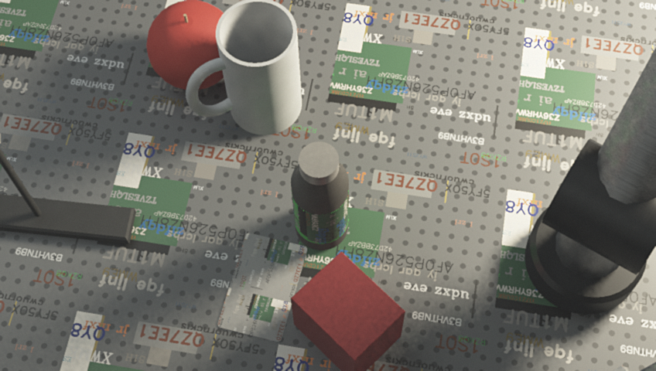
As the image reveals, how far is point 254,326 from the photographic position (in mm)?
847

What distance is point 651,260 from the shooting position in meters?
0.868

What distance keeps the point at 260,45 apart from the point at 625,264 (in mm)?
362

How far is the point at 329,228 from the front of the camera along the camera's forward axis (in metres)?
0.836

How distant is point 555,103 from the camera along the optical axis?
0.934 metres

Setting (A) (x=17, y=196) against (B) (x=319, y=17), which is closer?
(A) (x=17, y=196)

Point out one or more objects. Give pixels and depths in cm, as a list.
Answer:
- card (262,287): 86.1 cm
- bottle (320,197): 78.9 cm

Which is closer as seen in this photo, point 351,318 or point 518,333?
point 351,318

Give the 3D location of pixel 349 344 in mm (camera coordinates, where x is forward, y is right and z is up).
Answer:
(773, 16, -118)

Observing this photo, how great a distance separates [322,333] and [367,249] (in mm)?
113

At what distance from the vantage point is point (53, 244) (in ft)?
2.891

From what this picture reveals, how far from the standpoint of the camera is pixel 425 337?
2.764ft

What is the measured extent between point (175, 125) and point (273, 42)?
4.60 inches

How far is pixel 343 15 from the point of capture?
0.978 m

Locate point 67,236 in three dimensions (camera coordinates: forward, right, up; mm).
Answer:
(878, -220, -43)

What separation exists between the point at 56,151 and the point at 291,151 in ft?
0.680

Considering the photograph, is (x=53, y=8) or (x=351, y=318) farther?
(x=53, y=8)

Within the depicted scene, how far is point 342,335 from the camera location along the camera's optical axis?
0.776 metres
